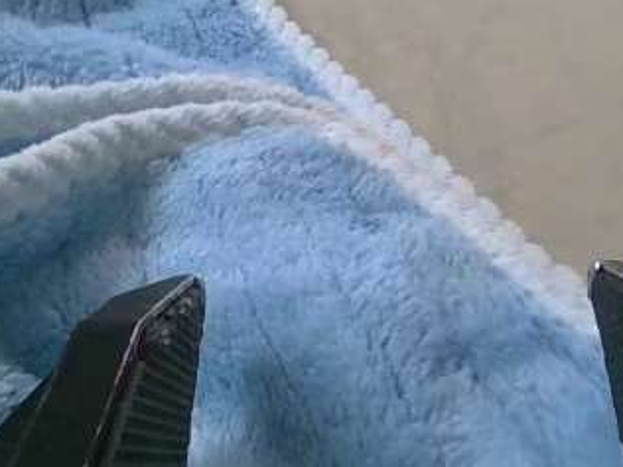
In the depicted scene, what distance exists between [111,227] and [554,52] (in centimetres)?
11.9

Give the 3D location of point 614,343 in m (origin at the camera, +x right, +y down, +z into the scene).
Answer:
(0.035, 0.013, 0.089)

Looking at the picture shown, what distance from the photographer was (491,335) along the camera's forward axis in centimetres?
11.1

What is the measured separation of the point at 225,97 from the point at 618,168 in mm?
80

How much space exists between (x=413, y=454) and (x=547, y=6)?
142mm

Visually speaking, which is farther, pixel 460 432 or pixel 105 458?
pixel 460 432

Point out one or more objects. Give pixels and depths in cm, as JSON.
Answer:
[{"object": "towel", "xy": [296, 272], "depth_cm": 11.5}]

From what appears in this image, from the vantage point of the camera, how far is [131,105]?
0.133 meters

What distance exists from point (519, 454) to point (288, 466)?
0.030 metres

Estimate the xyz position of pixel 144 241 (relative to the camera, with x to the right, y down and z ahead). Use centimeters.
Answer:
(-2.6, 0.1, 12.4)

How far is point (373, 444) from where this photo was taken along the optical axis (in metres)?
0.103

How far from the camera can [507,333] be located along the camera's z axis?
111 mm

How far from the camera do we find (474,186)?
158mm

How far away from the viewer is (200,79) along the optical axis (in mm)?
141

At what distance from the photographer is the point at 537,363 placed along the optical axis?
0.108 m

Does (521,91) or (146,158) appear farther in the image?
(521,91)

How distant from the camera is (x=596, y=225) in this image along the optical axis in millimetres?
145
